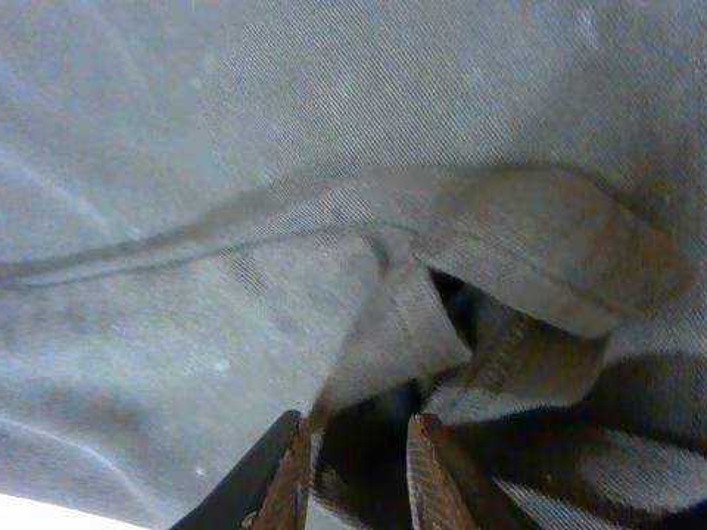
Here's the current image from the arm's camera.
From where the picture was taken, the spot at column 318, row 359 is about 14.4 cm away.
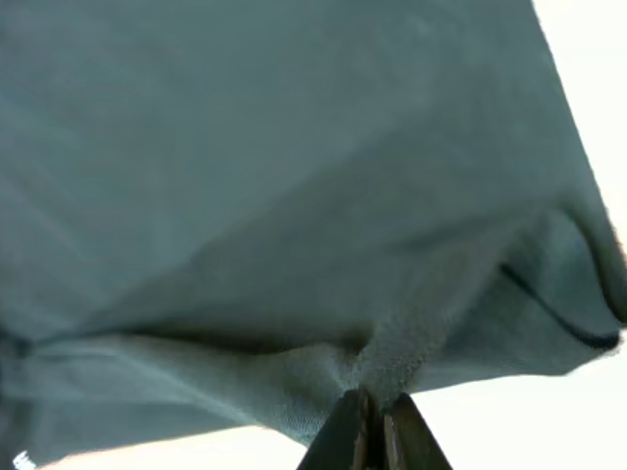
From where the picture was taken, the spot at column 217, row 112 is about 24.2 cm away.
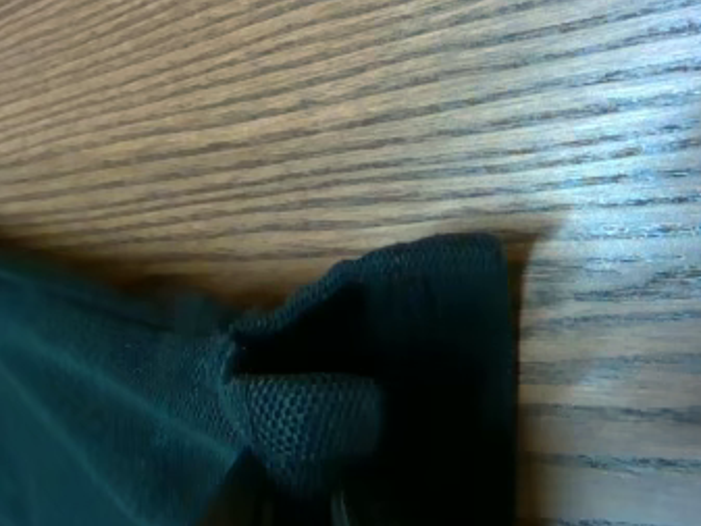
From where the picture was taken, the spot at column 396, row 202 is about 13.7 cm away.
